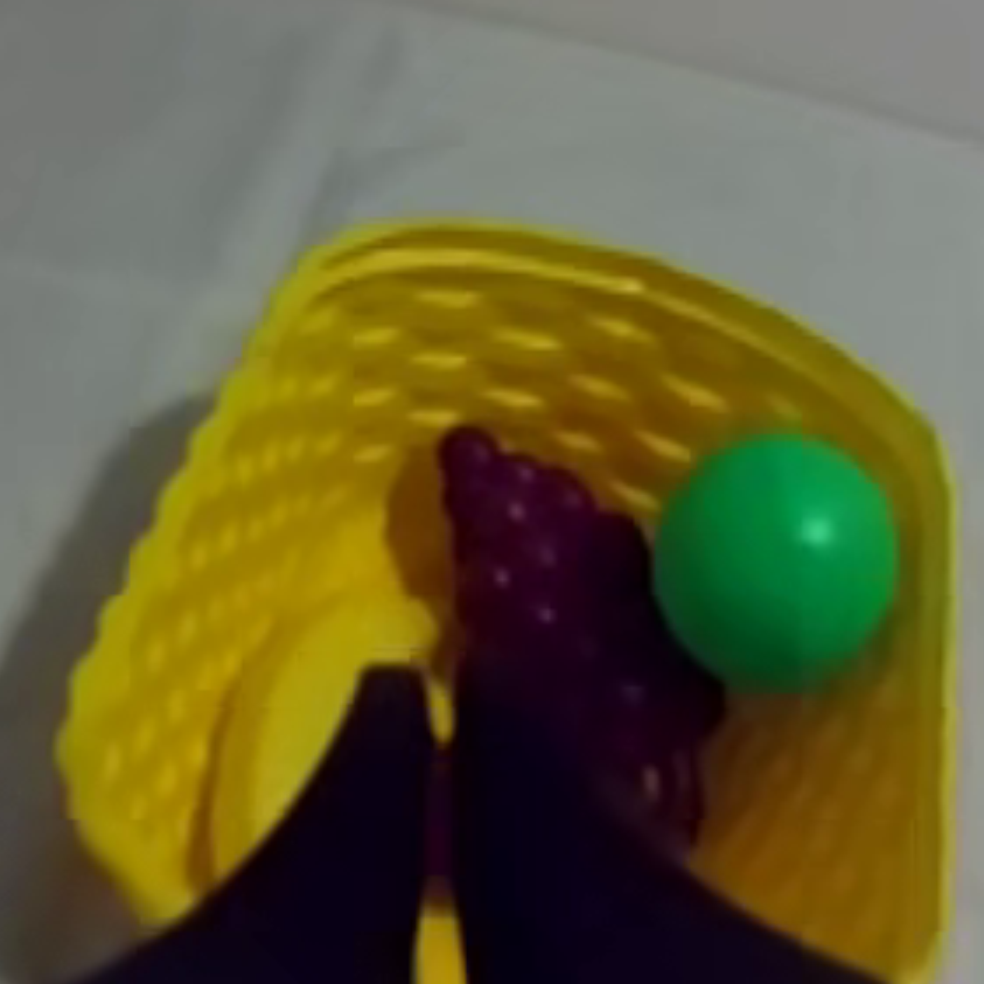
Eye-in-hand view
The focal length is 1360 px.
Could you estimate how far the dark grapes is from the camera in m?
0.375 meters
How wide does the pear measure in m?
0.065 meters
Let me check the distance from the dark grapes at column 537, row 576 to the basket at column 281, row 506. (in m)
0.075 meters
